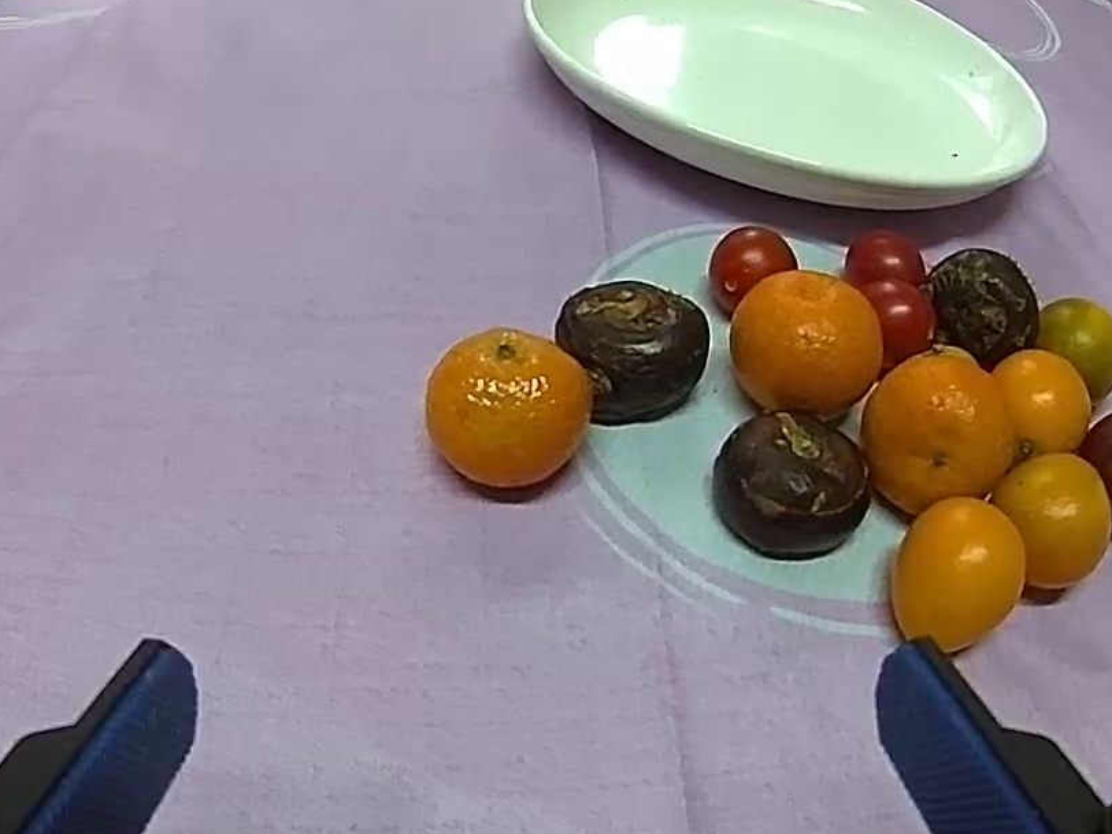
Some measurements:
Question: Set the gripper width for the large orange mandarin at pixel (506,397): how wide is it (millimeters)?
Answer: 41mm.

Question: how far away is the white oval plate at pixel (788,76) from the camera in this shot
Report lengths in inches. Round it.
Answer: 15in.

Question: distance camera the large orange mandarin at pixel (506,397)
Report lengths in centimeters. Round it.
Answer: 21cm.

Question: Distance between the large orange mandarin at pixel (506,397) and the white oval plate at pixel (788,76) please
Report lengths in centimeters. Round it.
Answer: 27cm.

